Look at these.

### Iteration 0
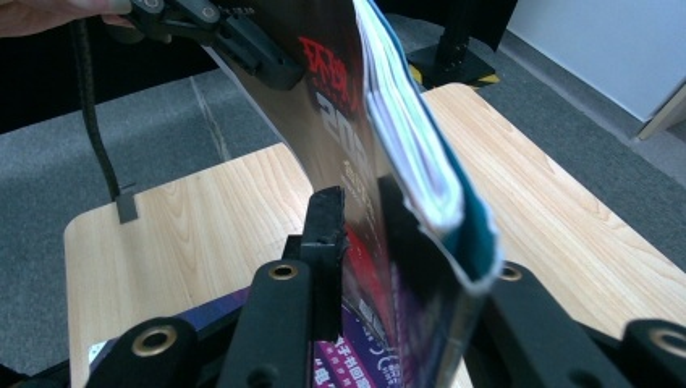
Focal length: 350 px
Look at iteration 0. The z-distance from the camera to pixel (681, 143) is 1.3 m.

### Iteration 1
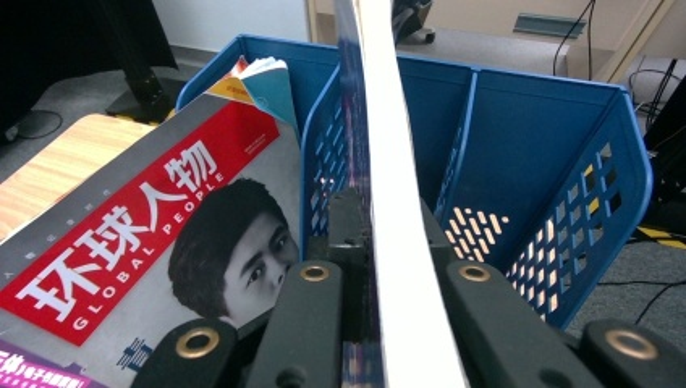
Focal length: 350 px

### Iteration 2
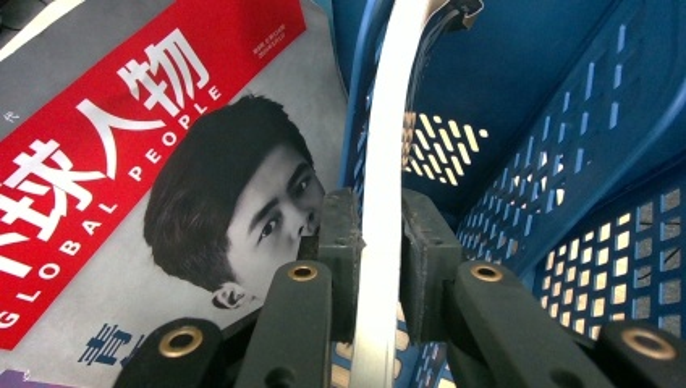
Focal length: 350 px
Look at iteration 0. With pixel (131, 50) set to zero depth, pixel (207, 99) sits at 0.3 m.
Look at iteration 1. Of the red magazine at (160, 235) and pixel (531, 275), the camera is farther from pixel (531, 275).

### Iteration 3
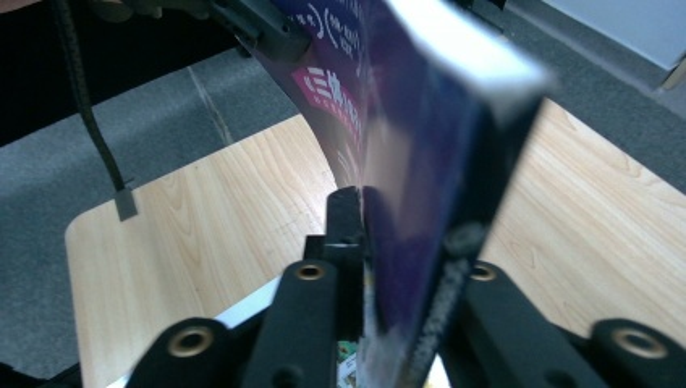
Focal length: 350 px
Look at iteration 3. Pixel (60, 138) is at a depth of 1.4 m.

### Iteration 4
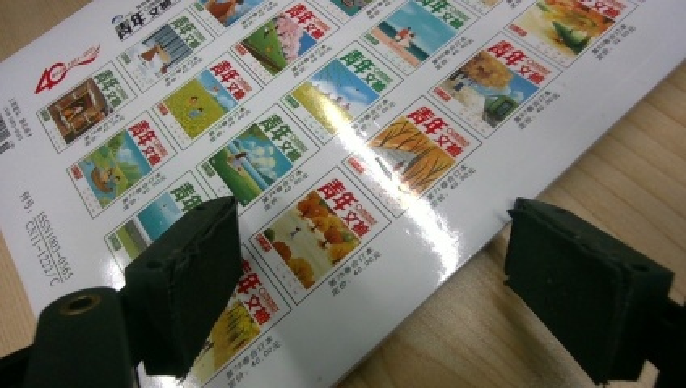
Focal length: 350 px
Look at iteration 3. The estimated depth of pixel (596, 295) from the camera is 0.3 m.

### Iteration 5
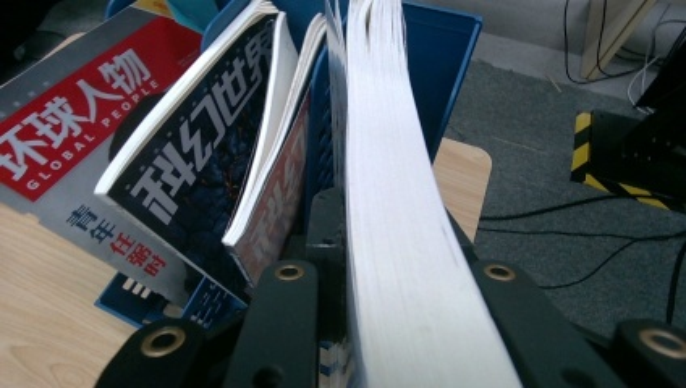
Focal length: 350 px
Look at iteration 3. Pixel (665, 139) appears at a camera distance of 1.1 m.
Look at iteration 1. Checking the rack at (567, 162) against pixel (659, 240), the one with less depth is the rack at (567, 162).
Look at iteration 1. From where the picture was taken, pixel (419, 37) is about 1.9 m away.
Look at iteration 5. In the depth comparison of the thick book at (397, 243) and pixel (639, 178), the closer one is the thick book at (397, 243).
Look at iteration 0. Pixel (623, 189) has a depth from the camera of 1.2 m.
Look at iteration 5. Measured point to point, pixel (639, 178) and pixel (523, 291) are 1.4 m apart.
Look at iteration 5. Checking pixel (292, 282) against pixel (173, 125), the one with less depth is pixel (292, 282).
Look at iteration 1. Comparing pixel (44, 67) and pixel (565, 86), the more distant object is pixel (44, 67).
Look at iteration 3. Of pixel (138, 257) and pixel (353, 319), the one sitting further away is pixel (138, 257).
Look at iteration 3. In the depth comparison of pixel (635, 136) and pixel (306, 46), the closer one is pixel (306, 46).
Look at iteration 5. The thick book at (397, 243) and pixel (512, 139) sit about 1.3 m from each other.
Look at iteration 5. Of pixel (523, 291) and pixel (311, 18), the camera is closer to pixel (523, 291).
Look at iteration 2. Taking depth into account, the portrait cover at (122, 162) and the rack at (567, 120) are 0.2 m apart.
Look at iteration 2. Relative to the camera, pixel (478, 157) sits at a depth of 0.3 m.
